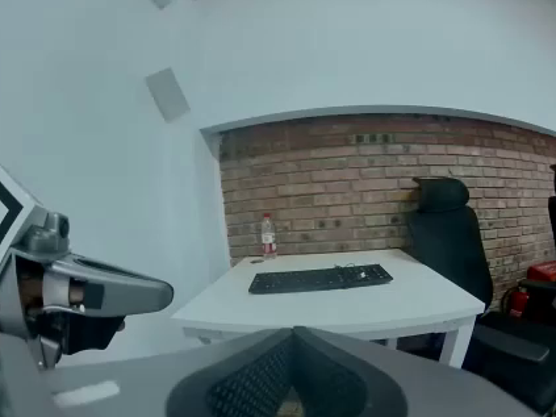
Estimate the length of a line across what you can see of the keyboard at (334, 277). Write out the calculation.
True size ≈ 44.7 cm
Edge pixels: (249, 285), (388, 273)
Apparent size = √((388 - 249)² + (285 - 273)²) = 140 px
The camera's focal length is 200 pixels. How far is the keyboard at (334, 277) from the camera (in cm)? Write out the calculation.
Depth = focal length · true size / apparent size = 200 · 44.7 / 140 = 63.9 cm
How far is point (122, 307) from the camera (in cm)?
11.1
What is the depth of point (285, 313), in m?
0.474
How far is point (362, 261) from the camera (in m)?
0.823
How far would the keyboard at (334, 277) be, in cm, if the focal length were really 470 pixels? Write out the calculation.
Depth = focal length · true size / apparent size = 470 · 44.7 / 140 = 150.1 cm
